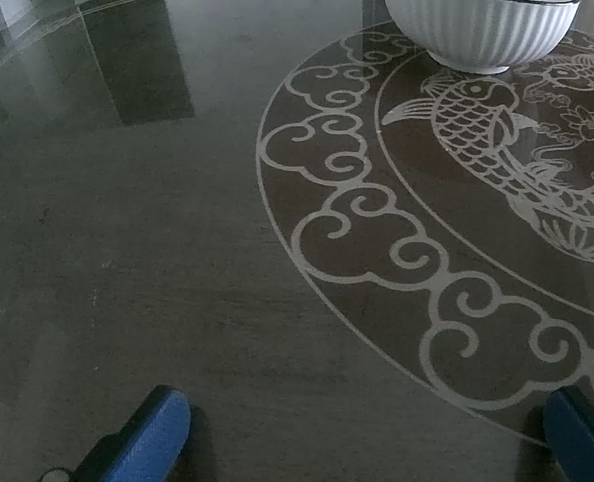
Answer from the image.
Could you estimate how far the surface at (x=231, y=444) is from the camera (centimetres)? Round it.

11 centimetres

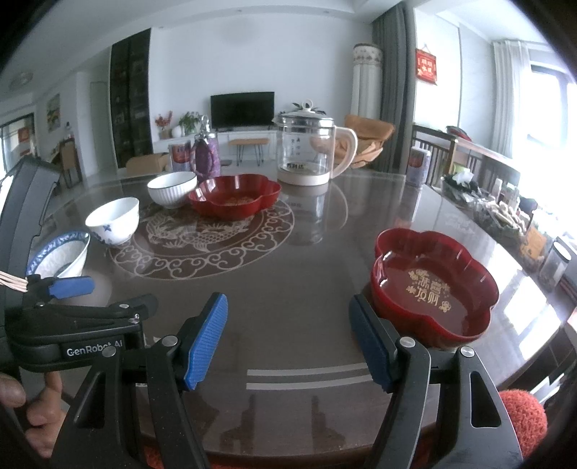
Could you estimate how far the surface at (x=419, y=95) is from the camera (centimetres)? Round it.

175 centimetres

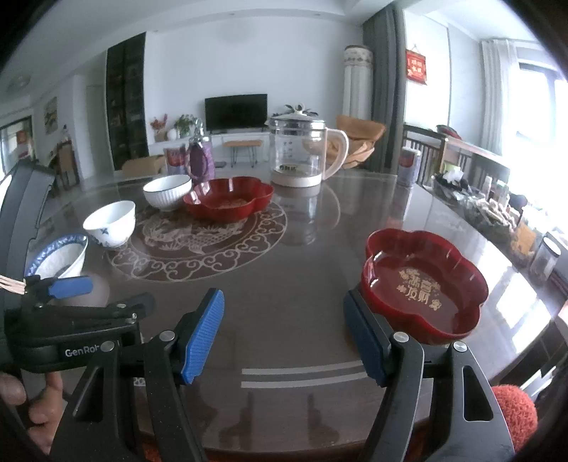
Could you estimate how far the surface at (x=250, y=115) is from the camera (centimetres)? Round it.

268 centimetres

